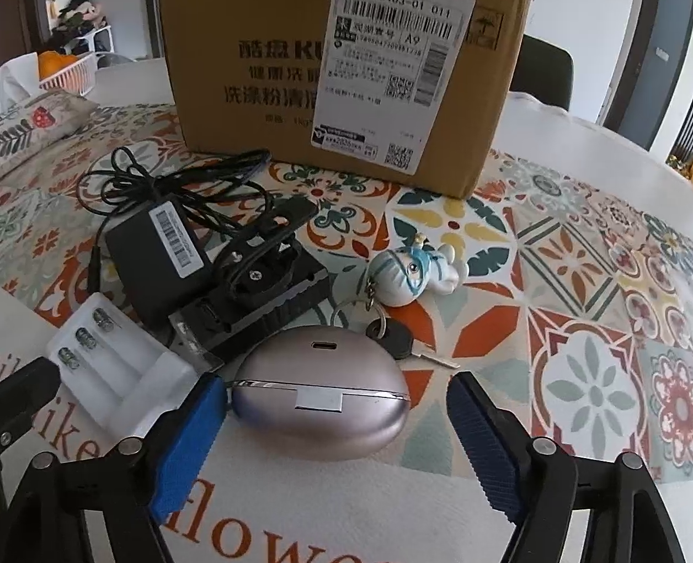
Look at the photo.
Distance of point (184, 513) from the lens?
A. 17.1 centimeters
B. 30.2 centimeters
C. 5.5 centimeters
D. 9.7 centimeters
D.
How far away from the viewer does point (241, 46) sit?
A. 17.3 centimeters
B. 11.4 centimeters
A.
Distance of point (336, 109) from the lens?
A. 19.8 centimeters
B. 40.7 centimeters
A.
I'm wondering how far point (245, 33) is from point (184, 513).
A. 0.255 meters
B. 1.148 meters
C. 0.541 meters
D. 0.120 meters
A.
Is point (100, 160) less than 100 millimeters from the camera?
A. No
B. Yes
A.
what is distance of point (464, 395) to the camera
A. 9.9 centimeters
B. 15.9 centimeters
A.
